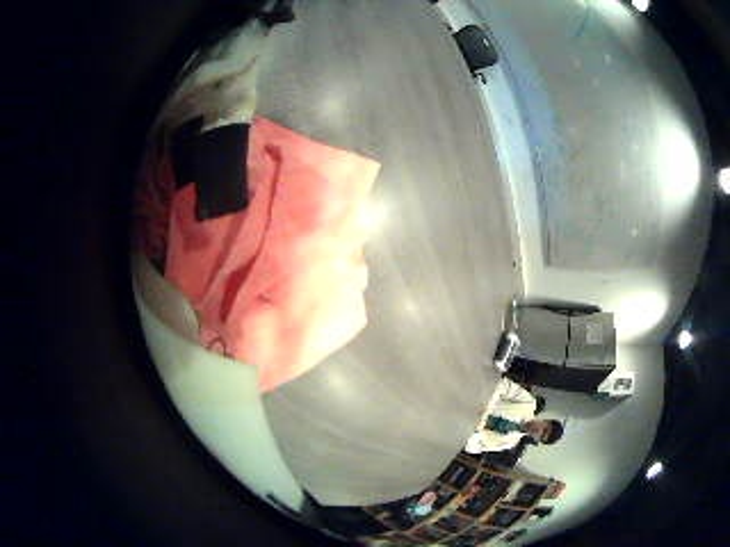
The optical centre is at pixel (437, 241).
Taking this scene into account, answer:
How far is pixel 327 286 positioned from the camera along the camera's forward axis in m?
0.145

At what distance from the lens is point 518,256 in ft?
6.142

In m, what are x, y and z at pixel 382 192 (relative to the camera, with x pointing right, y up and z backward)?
(-0.080, 0.069, -0.231)

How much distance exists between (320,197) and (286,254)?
64 mm

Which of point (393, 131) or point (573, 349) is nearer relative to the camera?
point (393, 131)

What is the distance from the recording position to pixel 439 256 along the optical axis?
1.079 feet

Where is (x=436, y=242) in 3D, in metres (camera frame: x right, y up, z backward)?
(-0.003, -0.003, -0.325)

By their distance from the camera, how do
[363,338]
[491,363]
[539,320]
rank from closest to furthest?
[363,338] → [491,363] → [539,320]

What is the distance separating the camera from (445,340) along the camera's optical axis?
0.337m

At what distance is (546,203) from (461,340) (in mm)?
1567

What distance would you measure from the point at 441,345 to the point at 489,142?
0.687 meters

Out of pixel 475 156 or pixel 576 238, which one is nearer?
pixel 475 156

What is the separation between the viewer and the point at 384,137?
0.763 ft

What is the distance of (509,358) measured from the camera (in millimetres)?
603

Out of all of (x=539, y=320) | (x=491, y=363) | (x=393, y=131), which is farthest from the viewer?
(x=539, y=320)

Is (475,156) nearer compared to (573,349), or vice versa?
(475,156)

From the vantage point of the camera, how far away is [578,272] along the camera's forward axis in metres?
1.515

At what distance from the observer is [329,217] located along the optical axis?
0.500ft

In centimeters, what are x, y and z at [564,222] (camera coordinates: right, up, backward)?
(122.1, 18.2, -141.6)

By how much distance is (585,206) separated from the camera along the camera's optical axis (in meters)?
1.233

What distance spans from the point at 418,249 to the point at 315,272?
6.68 inches

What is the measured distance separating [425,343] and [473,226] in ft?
0.980

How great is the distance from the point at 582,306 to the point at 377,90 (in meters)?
2.550
